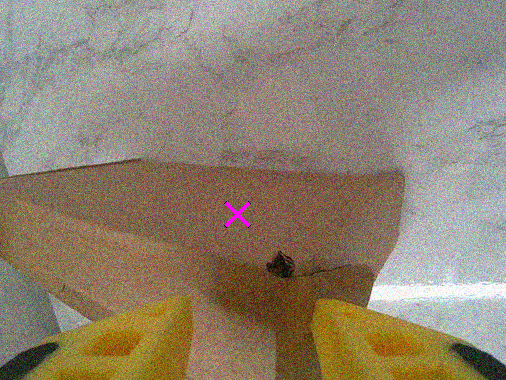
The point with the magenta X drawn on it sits 14 cm from the camera.
